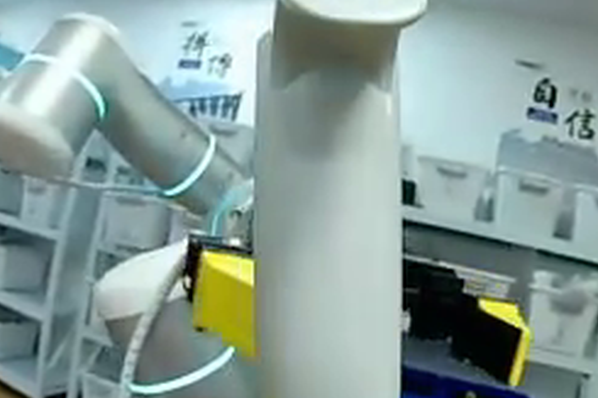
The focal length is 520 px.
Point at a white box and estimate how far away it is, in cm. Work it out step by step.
Location: (452, 189)
Endpoints: (418, 183), (481, 195)
Apparent span = √((481 − 418)² + (195 − 183)²) = 64 px
True span ≈ 25.5 cm
Distance from the camera = focal length × true span / apparent span = 520 × 25.5 / 64 = 207.2 cm
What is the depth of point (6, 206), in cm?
262.6
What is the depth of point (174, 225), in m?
2.196
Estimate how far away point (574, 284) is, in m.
1.694
